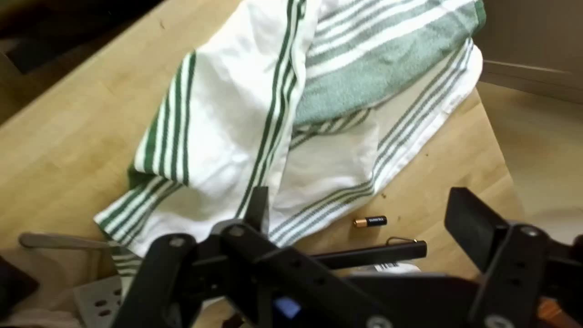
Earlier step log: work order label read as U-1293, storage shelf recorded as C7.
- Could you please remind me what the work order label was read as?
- The work order label was read as U-1293.
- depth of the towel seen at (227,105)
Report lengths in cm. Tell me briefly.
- Somewhere near 34.6 centimeters.
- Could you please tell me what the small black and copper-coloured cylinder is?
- It looks like a small battery.
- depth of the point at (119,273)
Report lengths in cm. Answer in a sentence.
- I'd say 41.4 centimeters.
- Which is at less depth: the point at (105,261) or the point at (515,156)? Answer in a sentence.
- That would be the point at (105,261).
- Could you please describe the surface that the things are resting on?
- They are resting on a light-coloured wooden surface.
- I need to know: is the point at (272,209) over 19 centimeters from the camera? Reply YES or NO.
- YES
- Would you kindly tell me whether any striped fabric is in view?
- Yes, there is.
